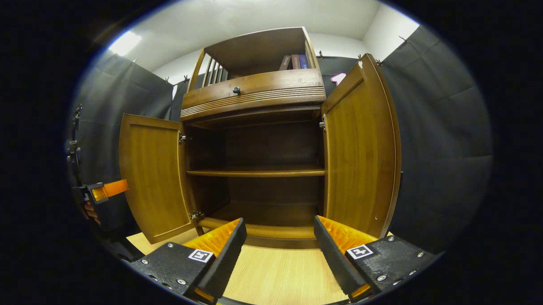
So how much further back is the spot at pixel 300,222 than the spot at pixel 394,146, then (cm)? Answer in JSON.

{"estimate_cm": 38.3}

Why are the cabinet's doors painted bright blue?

The cabinet's doors are not blue; they are a brown wood colour.

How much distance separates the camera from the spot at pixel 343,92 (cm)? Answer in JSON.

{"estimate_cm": 21.6}

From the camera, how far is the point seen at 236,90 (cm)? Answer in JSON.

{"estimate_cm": 37.3}

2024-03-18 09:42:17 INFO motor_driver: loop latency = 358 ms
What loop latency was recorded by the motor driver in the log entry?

The recorded loop latency was 358 ms.

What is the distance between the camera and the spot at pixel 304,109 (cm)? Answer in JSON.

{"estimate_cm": 37.4}

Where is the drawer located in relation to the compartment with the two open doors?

Directly above the compartment.

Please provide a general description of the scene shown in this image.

A wide-angle view shows a brown wooden cabinet standing with both of its lower doors open, revealing an interior divided by a shelf. Dark drapes surround the area beneath a pale ceiling. Two gripper fingers in black and orange extend into view from the bottom.

